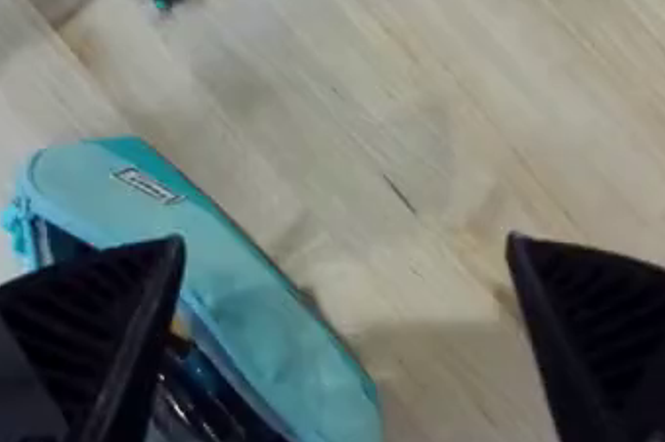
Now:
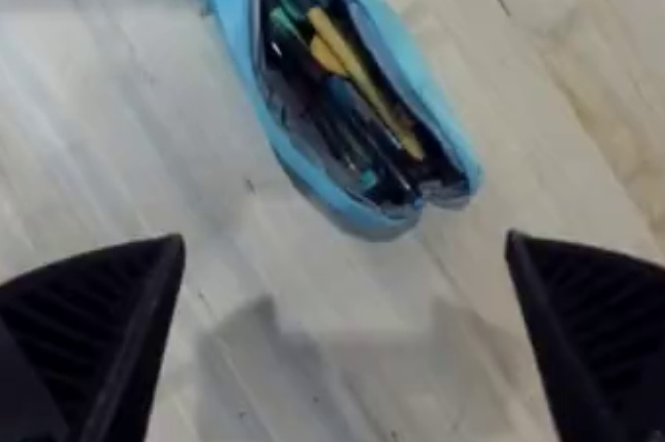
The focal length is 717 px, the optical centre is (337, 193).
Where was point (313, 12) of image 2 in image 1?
hidden
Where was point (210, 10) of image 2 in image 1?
hidden
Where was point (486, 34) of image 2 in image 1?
[389, 241]
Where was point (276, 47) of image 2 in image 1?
hidden
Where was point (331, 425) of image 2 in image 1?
out of view
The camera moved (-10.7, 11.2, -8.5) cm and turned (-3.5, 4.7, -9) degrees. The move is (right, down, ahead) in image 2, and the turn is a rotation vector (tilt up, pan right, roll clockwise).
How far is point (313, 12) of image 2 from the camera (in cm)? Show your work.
In image 1: hidden, so can't triangulate
Estimated depth ~ 43.4 cm
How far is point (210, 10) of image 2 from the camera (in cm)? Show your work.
In image 1: hidden, so can't triangulate
Estimated depth ~ 47.5 cm
